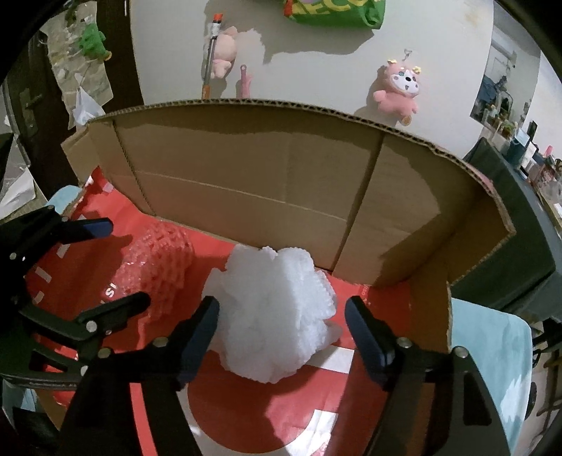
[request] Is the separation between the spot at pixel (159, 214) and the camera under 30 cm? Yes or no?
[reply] yes
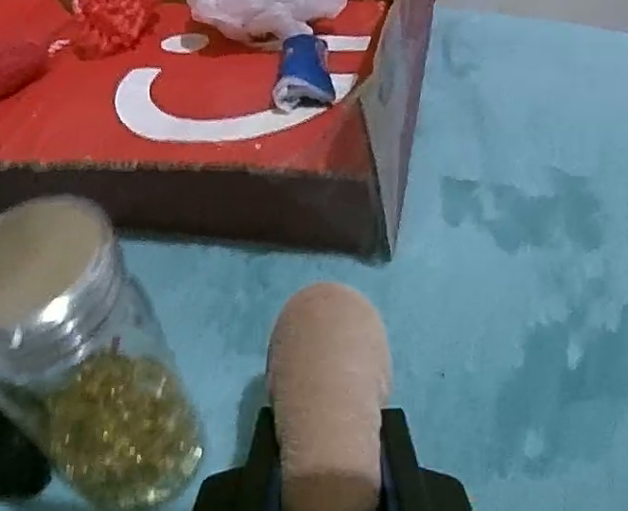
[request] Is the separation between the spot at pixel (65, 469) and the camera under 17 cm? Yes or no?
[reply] yes
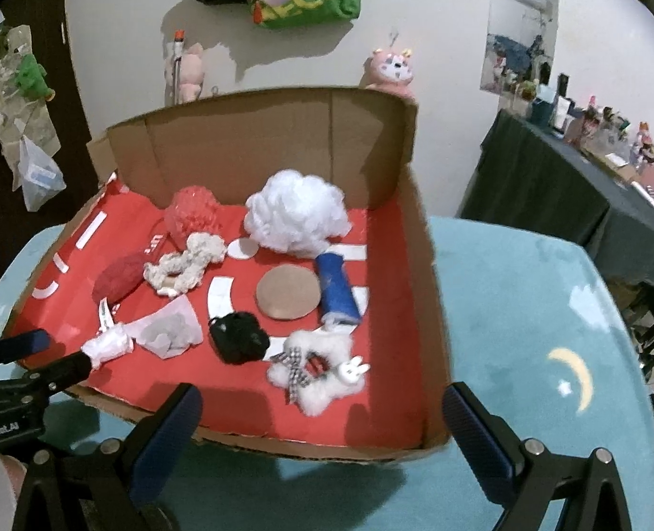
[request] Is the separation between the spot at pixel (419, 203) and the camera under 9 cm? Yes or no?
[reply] no
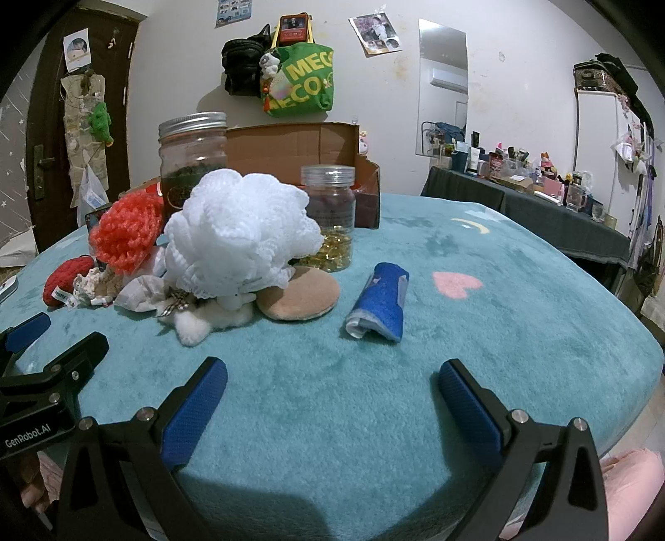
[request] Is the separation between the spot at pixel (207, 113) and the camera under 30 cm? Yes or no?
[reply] yes
